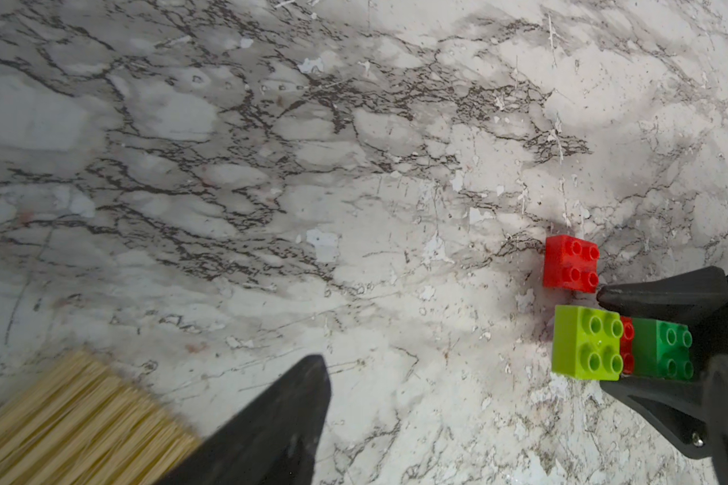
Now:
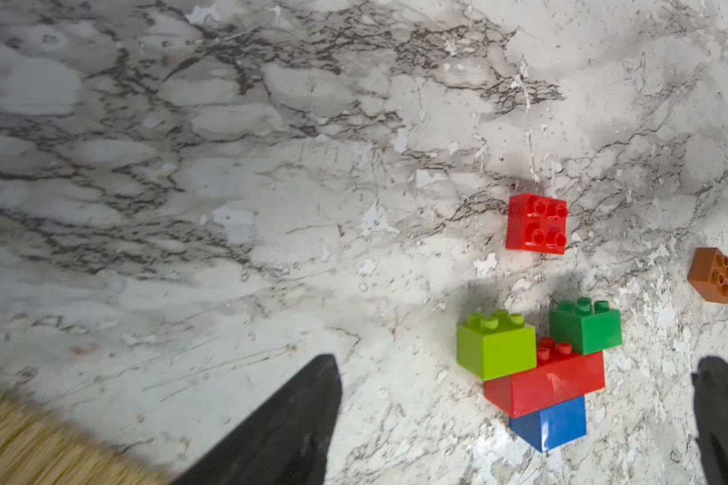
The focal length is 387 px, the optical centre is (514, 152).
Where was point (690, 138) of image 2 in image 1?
[698, 195]
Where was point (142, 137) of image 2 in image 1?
[258, 164]
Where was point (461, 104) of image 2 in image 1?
[507, 152]
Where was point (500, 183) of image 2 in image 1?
[538, 225]
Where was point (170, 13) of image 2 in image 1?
[287, 63]
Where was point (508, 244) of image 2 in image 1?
[544, 281]
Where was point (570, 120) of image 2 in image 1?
[596, 172]
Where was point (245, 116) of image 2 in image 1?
[337, 151]
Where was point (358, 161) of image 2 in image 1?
[423, 196]
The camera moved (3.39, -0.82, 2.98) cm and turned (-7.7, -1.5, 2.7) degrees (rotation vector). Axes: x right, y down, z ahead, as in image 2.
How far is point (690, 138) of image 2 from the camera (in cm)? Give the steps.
Same point in image 1: (698, 195)
Lens distortion: small
Without the rotation = (698, 195) rotated by (7.7, 1.5, -2.7) degrees = (710, 134)
Shift in x = 710 - 690 = 20 px
Pixels from centre = 710 - 514 = 196 px
Depth = (focal length * move right - pixels from centre * move ahead) / shift = (387 * 3.39 - 196 * 2.98) / 20 = (1311.93 - 584.08) / 20 = 727.85 / 20 = 36.4 cm
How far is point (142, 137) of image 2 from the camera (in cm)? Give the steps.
Same point in image 1: (258, 164)
Lens distortion: small
Without the rotation = (258, 164) rotated by (7.7, 1.5, -2.7) degrees = (271, 124)
Shift in x = 271 - 142 = 129 px
Pixels from centre = 271 - 514 = -243 px
Depth = (focal length * move right - pixels from centre * move ahead) / shift = (387 * 3.39 - (-243) * 2.98) / 129 = (1311.93 - (-724.14)) / 129 = 2036.07 / 129 = 15.8 cm
